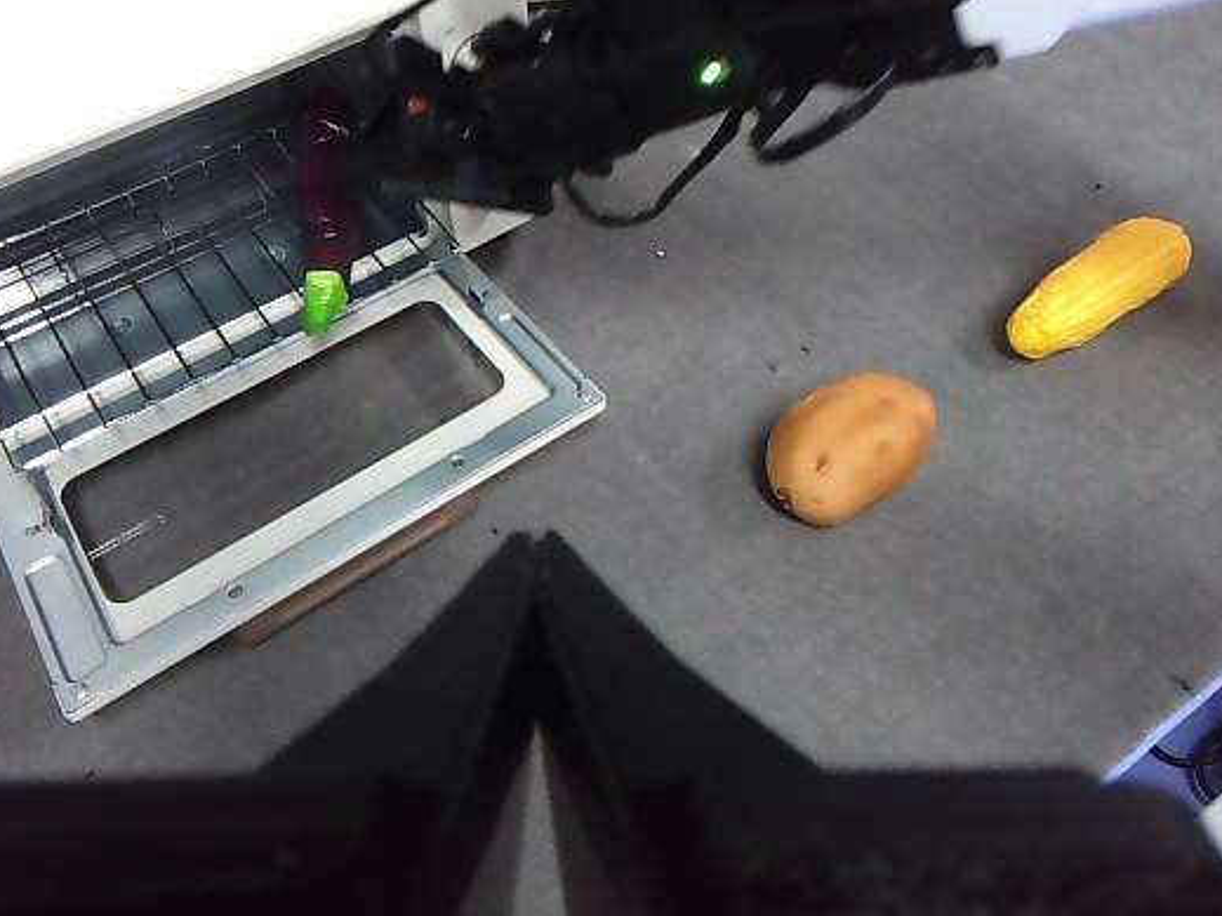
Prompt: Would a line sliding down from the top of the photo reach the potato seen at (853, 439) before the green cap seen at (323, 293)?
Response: no

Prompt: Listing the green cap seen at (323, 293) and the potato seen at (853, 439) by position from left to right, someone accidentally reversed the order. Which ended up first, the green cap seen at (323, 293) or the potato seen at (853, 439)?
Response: the potato

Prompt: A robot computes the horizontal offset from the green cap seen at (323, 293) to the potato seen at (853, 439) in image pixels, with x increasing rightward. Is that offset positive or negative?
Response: positive

